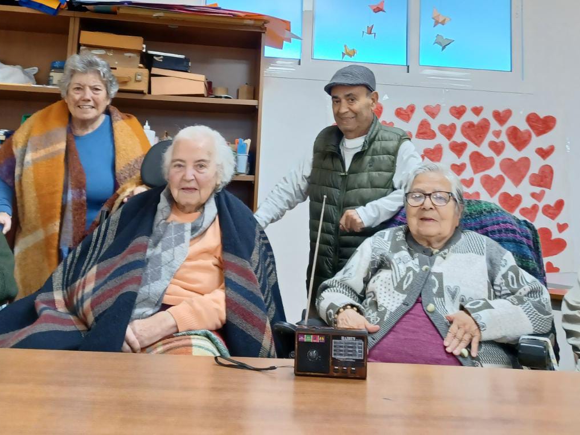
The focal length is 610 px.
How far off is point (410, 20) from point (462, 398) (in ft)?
11.3

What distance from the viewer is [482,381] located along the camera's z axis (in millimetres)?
1169

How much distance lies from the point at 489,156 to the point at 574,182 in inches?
24.8

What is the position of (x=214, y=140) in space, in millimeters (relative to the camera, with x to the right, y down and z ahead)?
(-262, -270, 2138)

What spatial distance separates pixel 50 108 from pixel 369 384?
6.94 ft

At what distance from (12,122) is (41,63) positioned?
0.39 metres

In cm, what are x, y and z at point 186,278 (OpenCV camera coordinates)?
(-33, 20, 197)

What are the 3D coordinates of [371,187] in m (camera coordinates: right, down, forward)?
(0.35, -0.13, 2.57)

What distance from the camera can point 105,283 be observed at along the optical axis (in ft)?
6.30

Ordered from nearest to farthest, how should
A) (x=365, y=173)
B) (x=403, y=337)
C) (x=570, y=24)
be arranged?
1. (x=403, y=337)
2. (x=365, y=173)
3. (x=570, y=24)

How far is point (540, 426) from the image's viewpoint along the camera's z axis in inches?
35.2

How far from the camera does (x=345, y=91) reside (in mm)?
2573

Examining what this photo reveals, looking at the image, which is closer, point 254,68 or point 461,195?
point 461,195

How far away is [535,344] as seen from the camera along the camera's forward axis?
5.06 feet

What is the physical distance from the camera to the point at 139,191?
2.27m

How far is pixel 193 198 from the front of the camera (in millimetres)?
2053

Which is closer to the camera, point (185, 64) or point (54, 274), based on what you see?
point (54, 274)

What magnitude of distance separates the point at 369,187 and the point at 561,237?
2.04 meters

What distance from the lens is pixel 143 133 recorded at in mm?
2705

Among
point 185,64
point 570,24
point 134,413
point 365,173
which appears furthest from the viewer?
point 570,24

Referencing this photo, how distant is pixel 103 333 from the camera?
5.73ft

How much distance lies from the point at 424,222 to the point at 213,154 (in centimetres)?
76

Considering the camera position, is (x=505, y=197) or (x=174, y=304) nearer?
(x=174, y=304)
